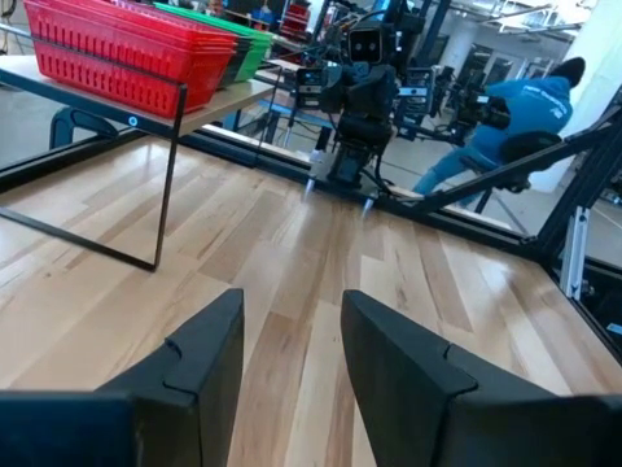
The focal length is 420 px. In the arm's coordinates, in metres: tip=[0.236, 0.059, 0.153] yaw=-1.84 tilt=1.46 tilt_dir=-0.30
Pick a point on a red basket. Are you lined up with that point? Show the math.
Red basket: at (82, 25)
Spot straight below the gripper: below the picture
Offset right in the picture ~ -0.160 m
Offset up in the picture ~ 0.267 m
Picture right, in the arm's axes = (cos(yaw), sin(yaw)) = (cos(-1.84), sin(-1.84)) = (-0.266, -0.964)
Picture up, in the arm's axes = (-sin(yaw), cos(yaw)) = (0.964, -0.266)
Move = offset right * picture right + offset up * picture up = -0.160 * (-0.266, -0.964) + 0.267 * (0.964, -0.266) = (0.300, 0.083) m
New position = tip + move = (0.236, 0.059) + (0.300, 0.083) = (0.536, 0.142) m
Length of the move = sqrt(0.300**2 + 0.083**2) = 0.311 m
Lined up (within 0.02 m)? 0.311 >= 0.02, so no
